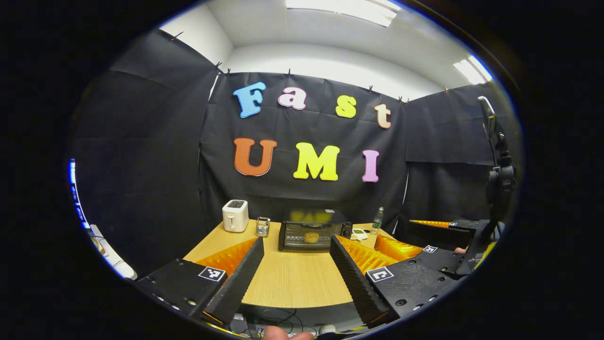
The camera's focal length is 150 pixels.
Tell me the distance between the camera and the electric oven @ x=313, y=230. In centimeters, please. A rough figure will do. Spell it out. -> sixty-two centimetres
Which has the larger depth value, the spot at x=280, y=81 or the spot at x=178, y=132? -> the spot at x=280, y=81
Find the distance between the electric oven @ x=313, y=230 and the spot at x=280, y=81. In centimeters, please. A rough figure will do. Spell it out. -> one hundred twenty-three centimetres
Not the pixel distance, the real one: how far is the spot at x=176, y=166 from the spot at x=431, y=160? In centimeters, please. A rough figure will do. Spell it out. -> one hundred eighty-four centimetres
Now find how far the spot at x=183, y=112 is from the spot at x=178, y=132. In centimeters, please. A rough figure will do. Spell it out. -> fifteen centimetres
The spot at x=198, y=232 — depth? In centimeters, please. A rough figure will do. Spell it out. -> eighty-six centimetres
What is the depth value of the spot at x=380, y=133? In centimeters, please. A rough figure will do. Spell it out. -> one hundred twelve centimetres
